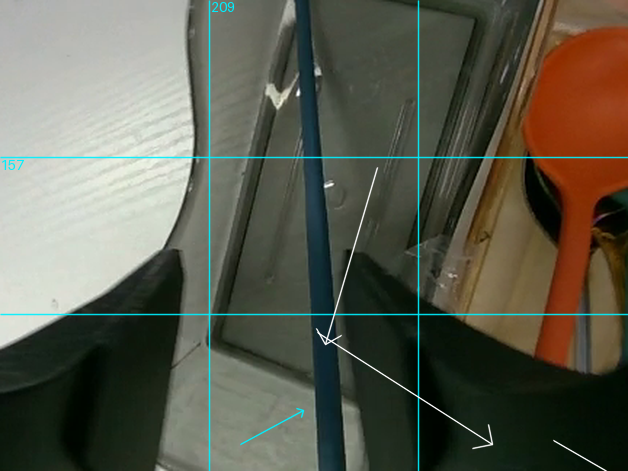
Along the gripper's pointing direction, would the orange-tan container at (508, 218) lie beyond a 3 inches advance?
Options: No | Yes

No

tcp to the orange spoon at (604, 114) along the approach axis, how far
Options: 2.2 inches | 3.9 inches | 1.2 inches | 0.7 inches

1.2 inches

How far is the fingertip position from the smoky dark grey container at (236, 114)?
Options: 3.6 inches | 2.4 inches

2.4 inches

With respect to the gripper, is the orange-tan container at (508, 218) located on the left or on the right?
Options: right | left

right

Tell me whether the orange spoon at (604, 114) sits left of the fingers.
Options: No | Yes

No

